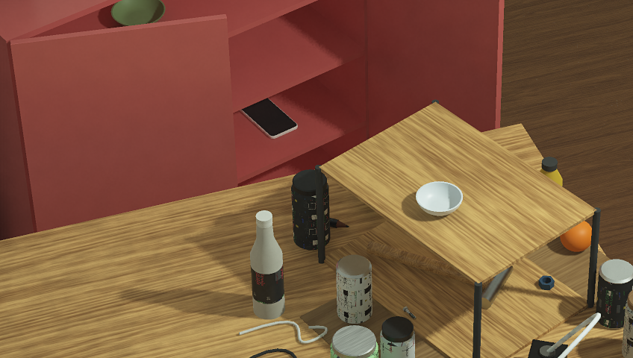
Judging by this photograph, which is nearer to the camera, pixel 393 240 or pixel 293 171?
pixel 393 240

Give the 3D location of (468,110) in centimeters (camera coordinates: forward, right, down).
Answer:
(477.2, 32.7, -14.9)

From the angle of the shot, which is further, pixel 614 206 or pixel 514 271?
pixel 614 206

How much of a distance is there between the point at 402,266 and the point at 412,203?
9.61 inches

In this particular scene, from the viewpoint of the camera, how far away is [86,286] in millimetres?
4231

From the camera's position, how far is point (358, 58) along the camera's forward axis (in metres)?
5.04

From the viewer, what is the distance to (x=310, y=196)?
4.20 meters

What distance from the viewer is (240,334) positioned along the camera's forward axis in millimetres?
4111

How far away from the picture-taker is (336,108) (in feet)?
16.96

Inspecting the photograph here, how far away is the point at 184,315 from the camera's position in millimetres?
4160

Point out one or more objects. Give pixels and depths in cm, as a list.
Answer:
- jar (308,209): 421.9 cm

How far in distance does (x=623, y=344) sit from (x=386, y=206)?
1.633ft

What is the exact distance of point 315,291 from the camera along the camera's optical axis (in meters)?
4.20

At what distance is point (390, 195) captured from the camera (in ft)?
13.27

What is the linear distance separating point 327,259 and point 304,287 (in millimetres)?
81

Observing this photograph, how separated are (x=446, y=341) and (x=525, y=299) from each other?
7.39 inches

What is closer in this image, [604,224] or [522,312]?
[522,312]

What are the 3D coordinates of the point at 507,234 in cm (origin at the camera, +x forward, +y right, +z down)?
(395.4, 34.2, 9.9)
